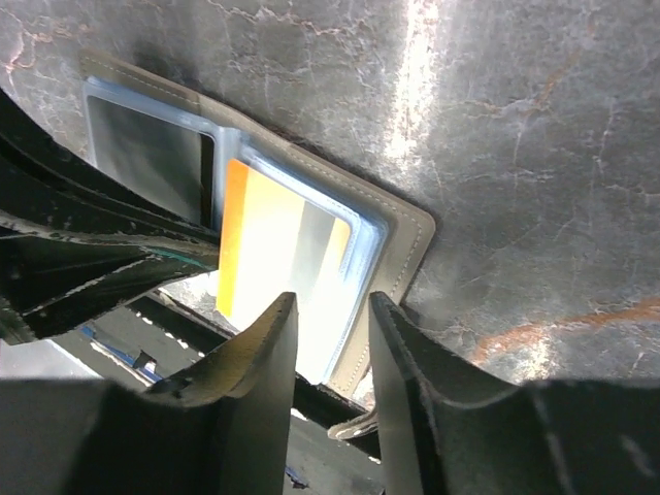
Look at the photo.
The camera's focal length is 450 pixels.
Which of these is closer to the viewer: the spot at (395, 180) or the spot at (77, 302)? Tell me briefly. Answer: The spot at (395, 180) is the nearer one.
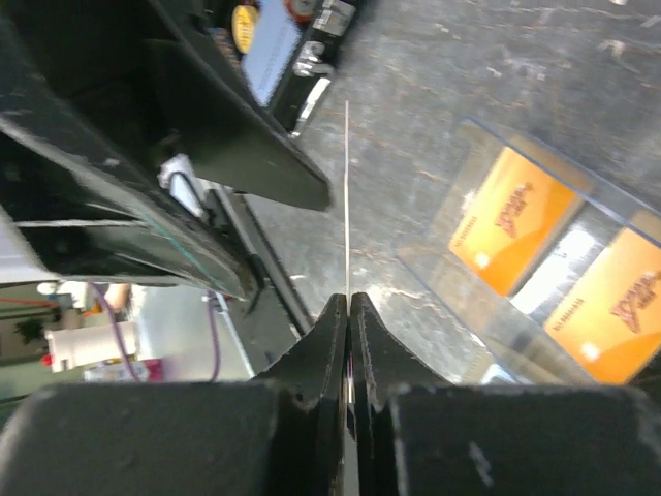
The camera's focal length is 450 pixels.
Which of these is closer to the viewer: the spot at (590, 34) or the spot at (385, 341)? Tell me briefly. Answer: The spot at (385, 341) is the nearer one.
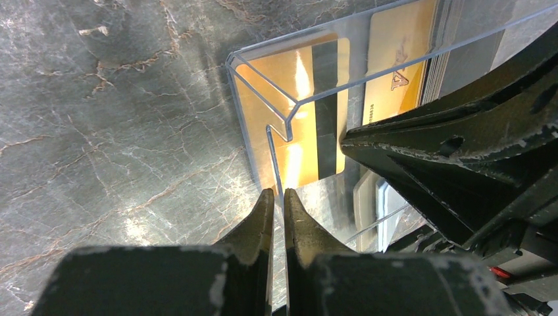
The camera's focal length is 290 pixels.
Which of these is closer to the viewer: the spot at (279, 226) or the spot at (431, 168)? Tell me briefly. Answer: The spot at (279, 226) is the nearer one.
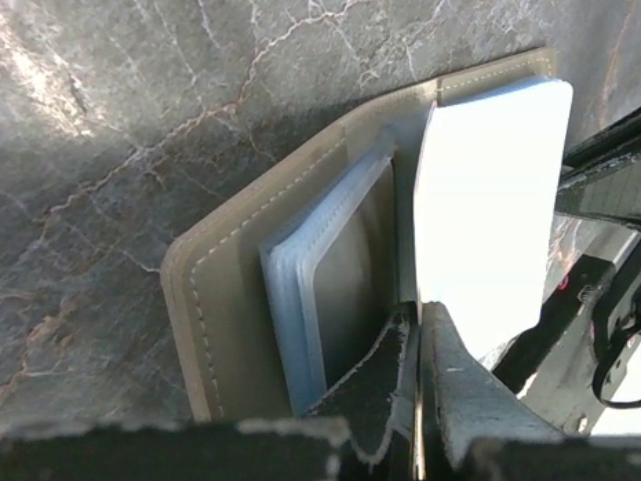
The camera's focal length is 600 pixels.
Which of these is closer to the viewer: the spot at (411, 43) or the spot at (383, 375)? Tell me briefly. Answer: The spot at (383, 375) is the nearer one.
